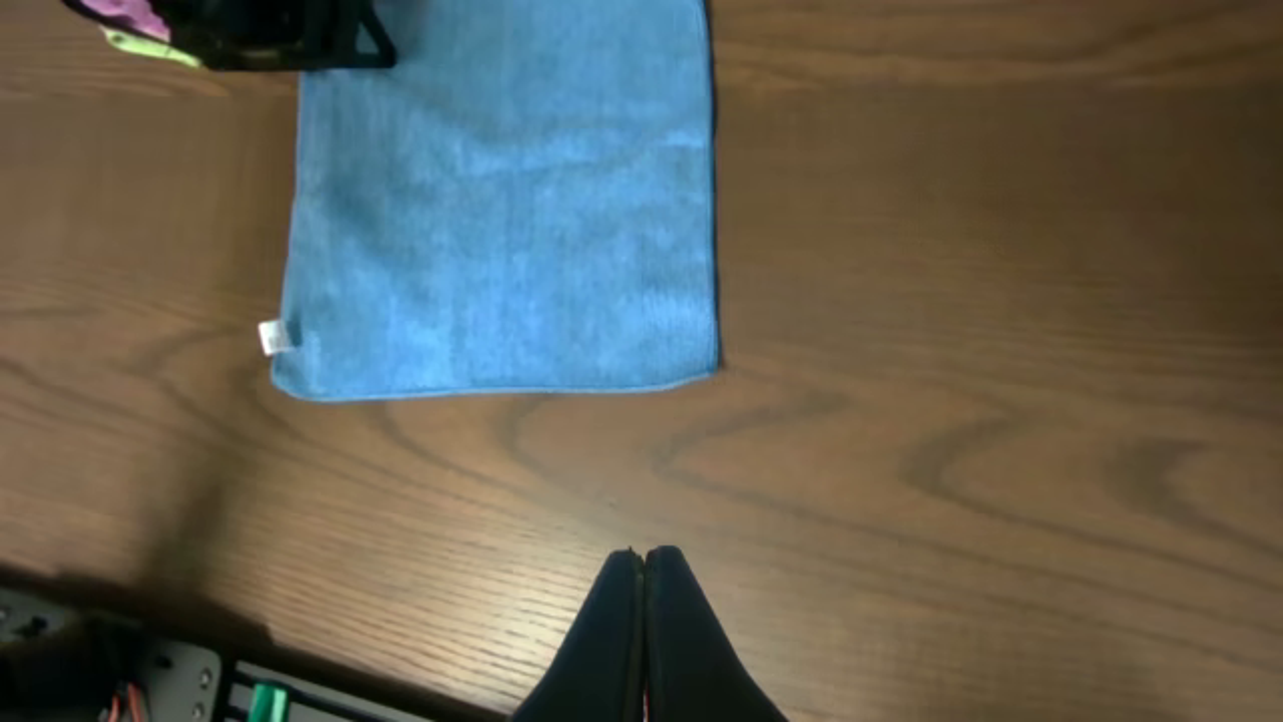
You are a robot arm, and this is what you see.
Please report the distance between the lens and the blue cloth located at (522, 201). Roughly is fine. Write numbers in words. forty-one centimetres
